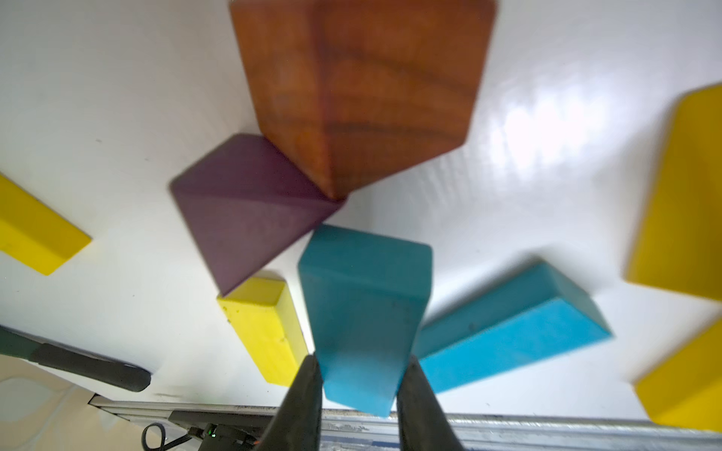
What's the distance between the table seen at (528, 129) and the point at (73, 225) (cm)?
19.1
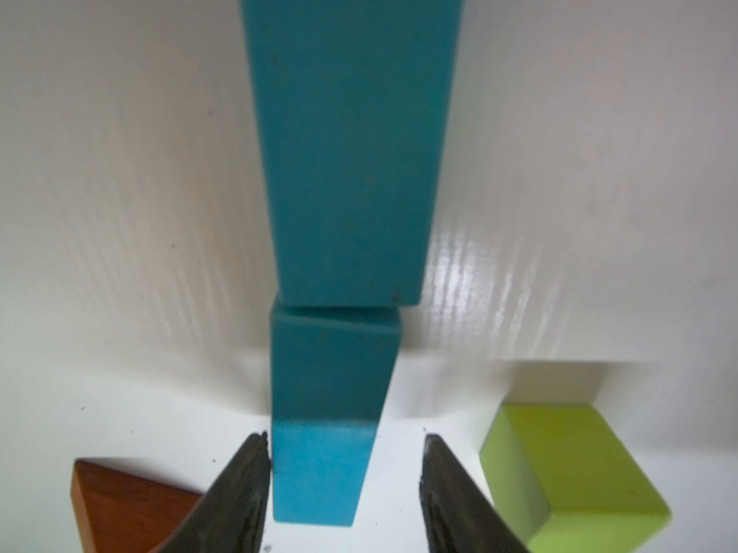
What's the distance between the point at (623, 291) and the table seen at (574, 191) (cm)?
3.1
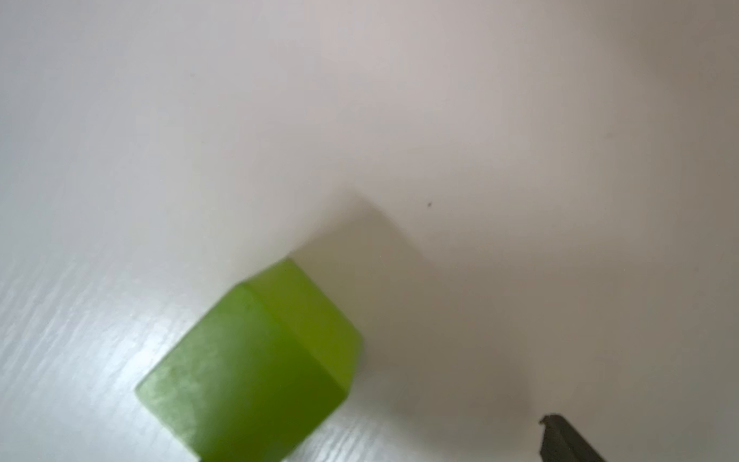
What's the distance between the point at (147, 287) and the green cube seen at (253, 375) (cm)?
4.8
